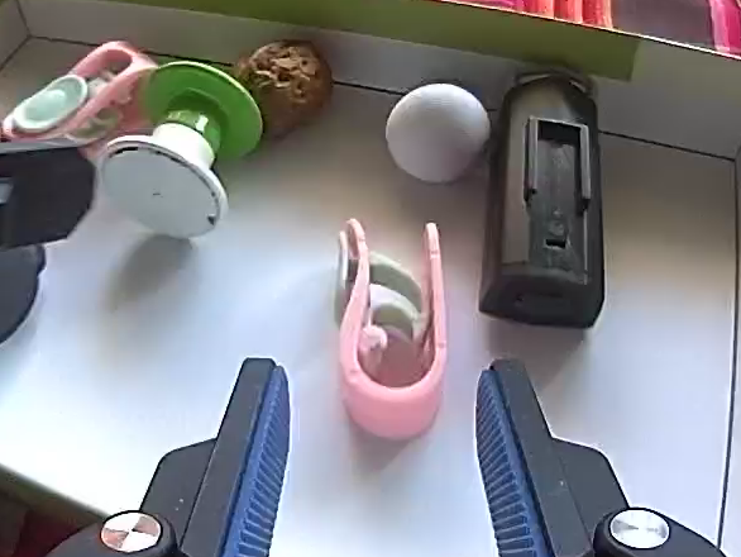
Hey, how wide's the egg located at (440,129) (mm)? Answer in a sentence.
The real width of the egg located at (440,129) is roughly 24 millimeters.
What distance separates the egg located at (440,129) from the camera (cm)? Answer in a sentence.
From where the picture was taken, the egg located at (440,129) is about 19 centimeters away.
